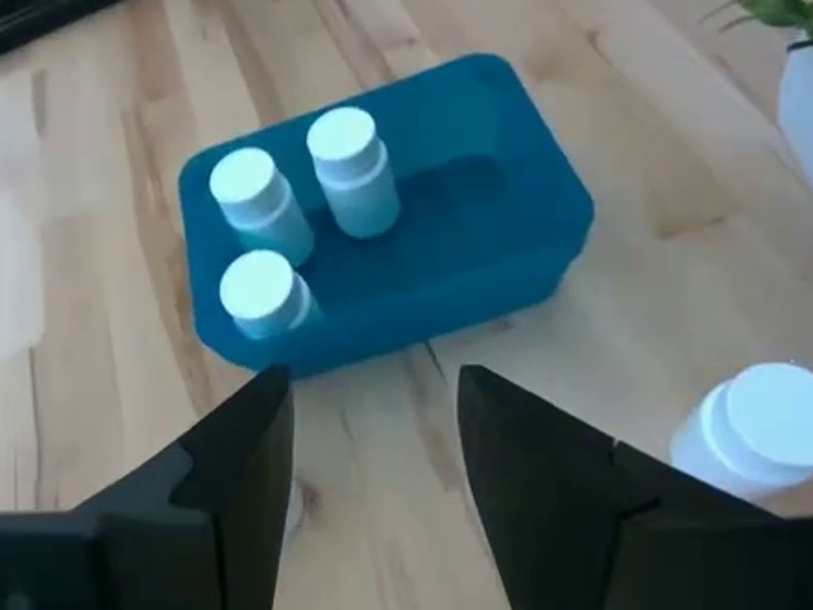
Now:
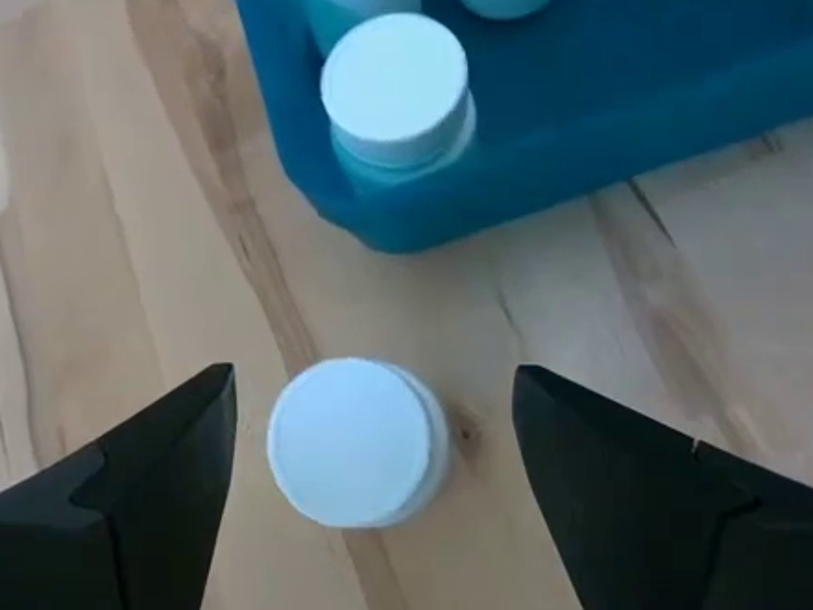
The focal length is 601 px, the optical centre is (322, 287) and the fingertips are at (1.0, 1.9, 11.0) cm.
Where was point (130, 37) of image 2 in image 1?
[135, 235]
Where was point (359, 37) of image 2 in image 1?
[239, 263]
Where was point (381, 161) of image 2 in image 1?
[250, 328]
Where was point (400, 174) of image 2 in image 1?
[262, 334]
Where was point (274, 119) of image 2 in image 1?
[195, 302]
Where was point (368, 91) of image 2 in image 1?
[243, 290]
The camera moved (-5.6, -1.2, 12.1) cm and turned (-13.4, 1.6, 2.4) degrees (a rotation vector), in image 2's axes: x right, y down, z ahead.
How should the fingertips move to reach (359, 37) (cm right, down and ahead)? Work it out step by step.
Same point in image 1: (239, 263)
Lens distortion: small
Corrected for the turn = (239, 263) rotated by (13.4, -1.6, -2.4) degrees = (214, 122)
Shift in x = 214 - 359 = -145 px
Pixels from centre = 214 - 322 = -108 px
Depth = (focal length · move right - pixels from centre · move ahead) / shift = (601 · (-5.6) - (-108) · 12.1) / (-145) = (-3365.6 - (-1306.8)) / (-145) = -2058.8 / (-145) = 14.2 cm
Right of the camera = (x - centre x) · depth / focal length = (359 - 322) · 14.2 / 601 = 0.9 cm
Down from the camera = (y - centre y) · depth / focal length = (37 - 287) · 14.2 / 601 = -5.9 cm
From the fingertips = (right, down, depth) - fingertips = (0.9, -5.9, 14.2) - (1.0, 1.9, 11.0) = (-0.1, -7.8, 3.2) cm
If I closed now, would that point be between the fingertips? no
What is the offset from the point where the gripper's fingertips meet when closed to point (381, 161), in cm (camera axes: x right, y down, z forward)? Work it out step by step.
Same point in image 1: (250, 328)
Lens distortion: small
Corrected for the turn = (250, 328) rotated by (13.4, -1.6, -2.4) degrees = (231, 190)
Shift in x = 231 - 381 = -150 px
Pixels from centre = 231 - 322 = -91 px
Depth = (focal length · move right - pixels from centre · move ahead) / shift = (601 · (-5.6) - (-91) · 12.1) / (-150) = (-3365.6 - (-1101.1)) / (-150) = -2264.5 / (-150) = 15.1 cm
Right of the camera = (x - centre x) · depth / focal length = (381 - 322) · 15.1 / 601 = 1.5 cm
Down from the camera = (y - centre y) · depth / focal length = (161 - 287) · 15.1 / 601 = -3.2 cm
From the fingertips = (right, down, depth) - fingertips = (1.5, -3.2, 15.1) - (1.0, 1.9, 11.0) = (0.5, -5.1, 4.1) cm
If I closed now, would that point be between the fingertips? no
